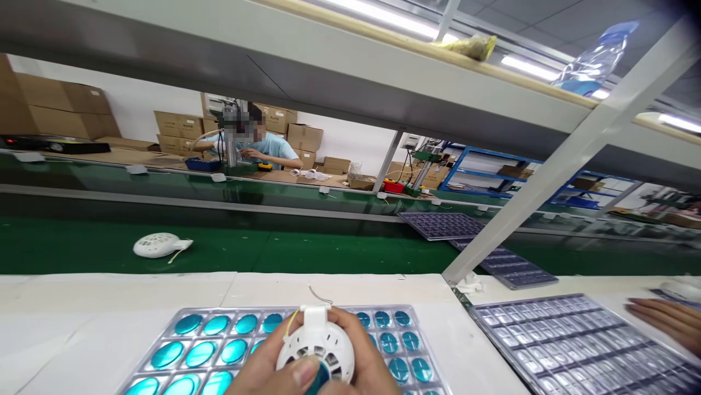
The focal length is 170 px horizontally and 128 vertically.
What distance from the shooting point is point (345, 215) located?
73.9 cm

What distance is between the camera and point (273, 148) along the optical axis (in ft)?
4.131

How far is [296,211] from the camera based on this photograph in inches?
29.55

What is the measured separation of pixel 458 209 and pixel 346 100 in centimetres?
101.7

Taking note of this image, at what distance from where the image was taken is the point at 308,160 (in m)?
2.428

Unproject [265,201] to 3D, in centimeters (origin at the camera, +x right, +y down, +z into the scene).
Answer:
(-72.1, 4.0, 147.7)

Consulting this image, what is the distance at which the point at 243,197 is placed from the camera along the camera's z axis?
1.098 meters

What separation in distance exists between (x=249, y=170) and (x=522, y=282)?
4.159 ft

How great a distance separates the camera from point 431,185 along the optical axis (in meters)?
3.116

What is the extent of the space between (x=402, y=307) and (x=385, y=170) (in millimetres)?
789

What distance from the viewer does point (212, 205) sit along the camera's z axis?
2.078 feet

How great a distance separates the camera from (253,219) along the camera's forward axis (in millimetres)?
1135

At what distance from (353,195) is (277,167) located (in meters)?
0.717

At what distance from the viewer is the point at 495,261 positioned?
54.4 centimetres

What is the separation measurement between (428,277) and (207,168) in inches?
45.48

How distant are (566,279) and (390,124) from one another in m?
0.942

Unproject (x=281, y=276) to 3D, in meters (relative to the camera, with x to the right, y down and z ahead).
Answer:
(-0.132, 0.203, 0.334)

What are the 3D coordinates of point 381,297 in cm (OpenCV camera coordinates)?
(6.2, 26.1, 34.0)
